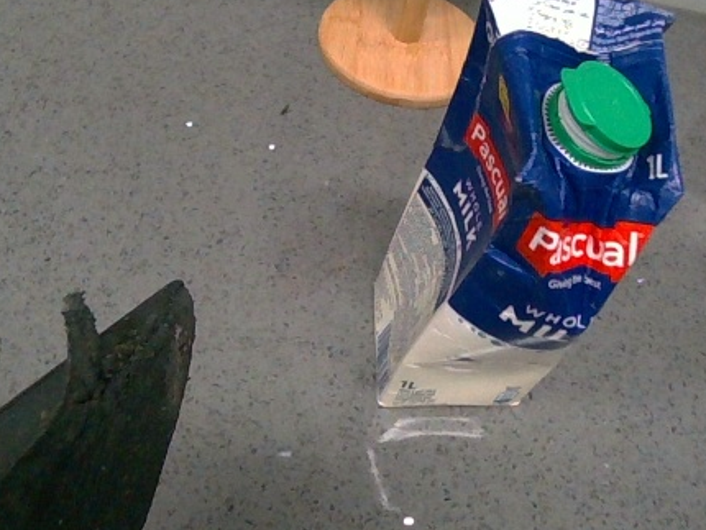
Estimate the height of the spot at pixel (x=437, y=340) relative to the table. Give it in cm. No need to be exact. Its height is 9 cm.
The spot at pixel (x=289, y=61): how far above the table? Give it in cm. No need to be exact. It's 0 cm up.
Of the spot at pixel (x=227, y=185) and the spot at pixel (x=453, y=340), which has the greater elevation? The spot at pixel (x=453, y=340) is higher.
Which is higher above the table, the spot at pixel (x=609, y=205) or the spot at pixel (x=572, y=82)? The spot at pixel (x=572, y=82) is higher.
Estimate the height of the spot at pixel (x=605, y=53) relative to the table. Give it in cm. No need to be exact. Its height is 19 cm.
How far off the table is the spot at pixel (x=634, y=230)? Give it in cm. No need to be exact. It's 17 cm up.
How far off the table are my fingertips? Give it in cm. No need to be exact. I'd estimate 23 cm.
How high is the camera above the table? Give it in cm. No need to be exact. It's 31 cm up.
